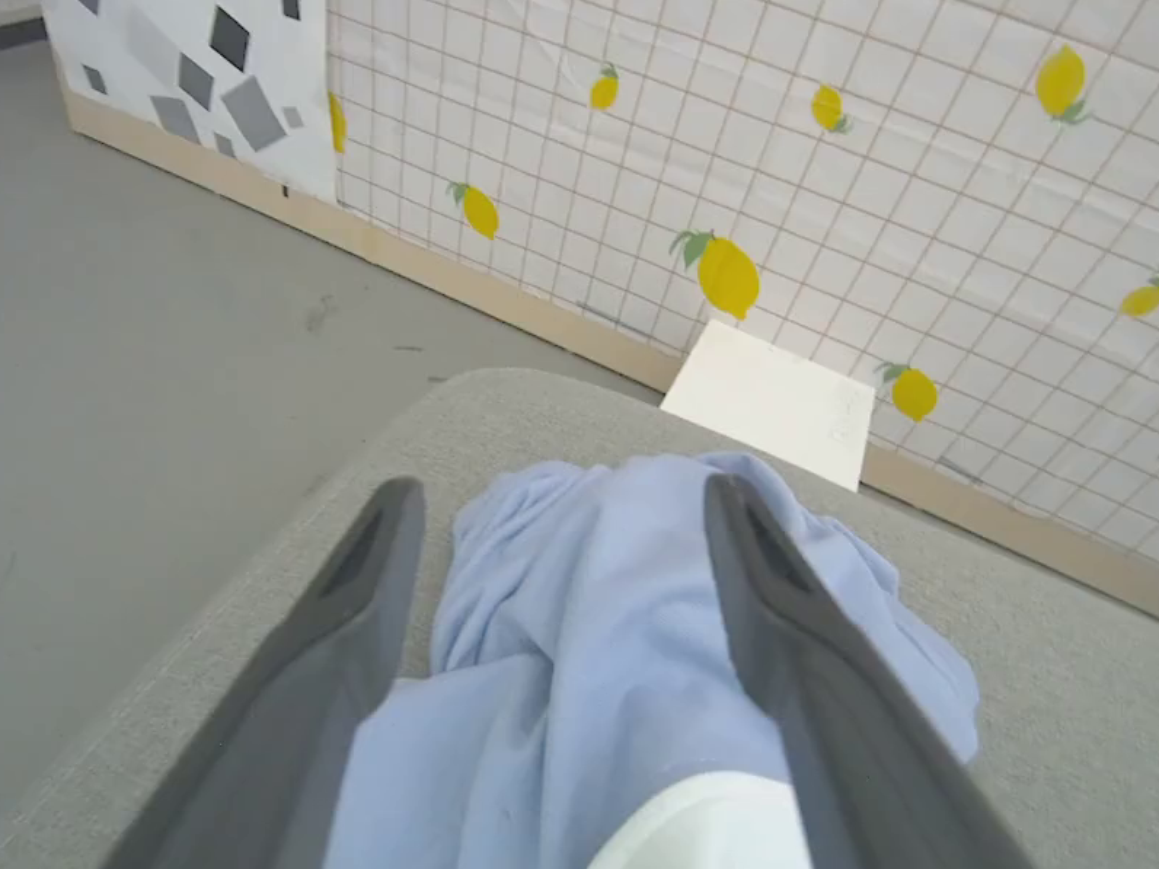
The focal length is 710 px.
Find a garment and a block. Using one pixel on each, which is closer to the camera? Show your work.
Garment: pixel (570, 649), depth: about 20.7 cm
Block: pixel (775, 401), depth: about 81.3 cm
Comparison: 20.7 < 81.3
Closer to the camera: garment
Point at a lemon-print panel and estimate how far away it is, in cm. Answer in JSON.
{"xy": [919, 168], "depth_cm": 70.4}
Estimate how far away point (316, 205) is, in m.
1.076
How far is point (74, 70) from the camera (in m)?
1.118
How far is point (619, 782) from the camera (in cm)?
18.6
